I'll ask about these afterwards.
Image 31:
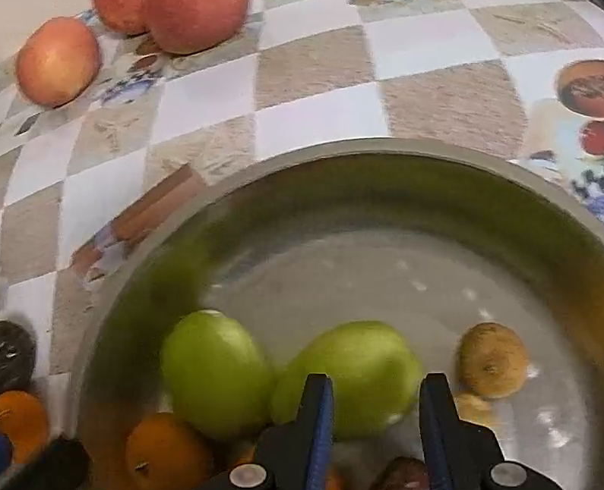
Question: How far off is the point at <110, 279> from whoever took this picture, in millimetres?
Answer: 233

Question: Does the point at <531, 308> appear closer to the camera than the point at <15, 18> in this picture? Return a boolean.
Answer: true

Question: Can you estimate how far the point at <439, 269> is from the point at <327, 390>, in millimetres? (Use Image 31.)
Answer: 89

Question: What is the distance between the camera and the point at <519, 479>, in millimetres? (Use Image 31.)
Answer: 70

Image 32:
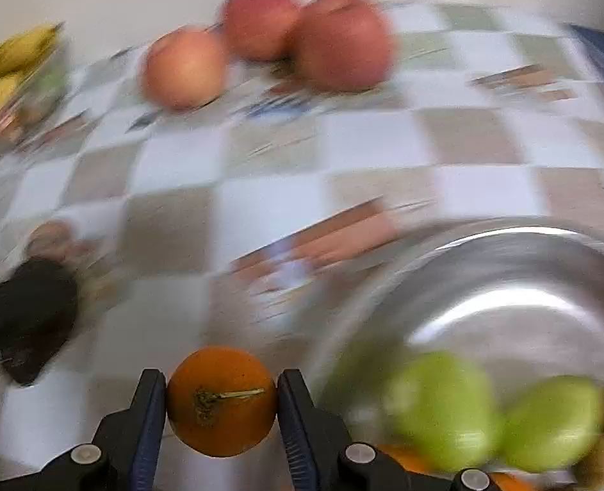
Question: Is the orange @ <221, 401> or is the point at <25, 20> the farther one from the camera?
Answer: point at <25, 20>

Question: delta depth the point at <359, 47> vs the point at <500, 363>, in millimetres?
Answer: 76

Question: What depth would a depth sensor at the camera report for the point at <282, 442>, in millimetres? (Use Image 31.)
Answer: 91

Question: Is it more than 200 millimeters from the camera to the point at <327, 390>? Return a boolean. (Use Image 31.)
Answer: false

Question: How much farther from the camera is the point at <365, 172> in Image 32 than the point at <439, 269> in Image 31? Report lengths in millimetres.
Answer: 50

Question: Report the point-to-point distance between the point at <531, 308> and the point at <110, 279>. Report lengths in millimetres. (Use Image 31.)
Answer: 203

